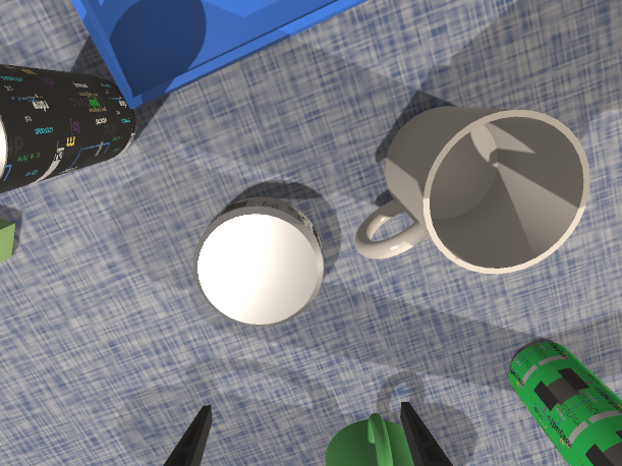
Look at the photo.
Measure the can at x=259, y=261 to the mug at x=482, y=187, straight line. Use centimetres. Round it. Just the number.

16

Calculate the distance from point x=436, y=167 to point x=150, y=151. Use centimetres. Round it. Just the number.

19

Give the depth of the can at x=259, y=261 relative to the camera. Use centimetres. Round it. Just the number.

27

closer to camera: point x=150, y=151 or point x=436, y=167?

point x=436, y=167

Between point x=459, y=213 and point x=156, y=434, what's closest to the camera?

point x=459, y=213

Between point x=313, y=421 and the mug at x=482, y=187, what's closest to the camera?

mug at x=482, y=187

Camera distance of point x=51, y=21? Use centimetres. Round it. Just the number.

26

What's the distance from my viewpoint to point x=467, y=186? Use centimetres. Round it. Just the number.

29

